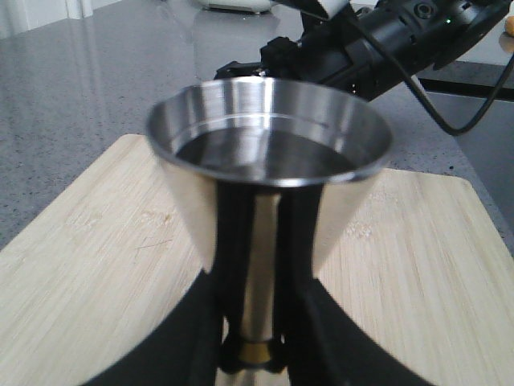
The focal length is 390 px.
To reach the wooden board located at (x=420, y=267), the steel jigger located at (x=270, y=162) would have to move horizontally in the image, toward the right.
the depth move for the wooden board located at (x=420, y=267) to reach the steel jigger located at (x=270, y=162), relative to the camera, is closer
Vertical direction in the photo, the steel jigger located at (x=270, y=162) to the wooden board located at (x=420, y=267): down.
